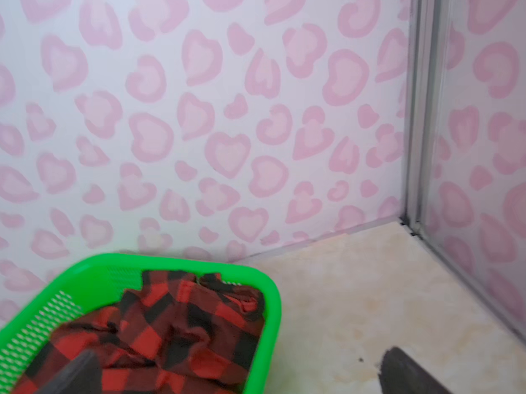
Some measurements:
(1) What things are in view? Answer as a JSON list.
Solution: ["green plastic basket", "red and black checked cloth", "wall with pink hearts", "pale floor surface", "gripper tips"]
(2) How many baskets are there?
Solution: Just one.
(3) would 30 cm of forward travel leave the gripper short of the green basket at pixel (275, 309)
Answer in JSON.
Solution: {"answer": false}
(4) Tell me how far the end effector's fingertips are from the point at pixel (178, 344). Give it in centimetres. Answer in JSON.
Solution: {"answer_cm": 27.2}
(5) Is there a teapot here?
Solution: No, there is no teapot in view.
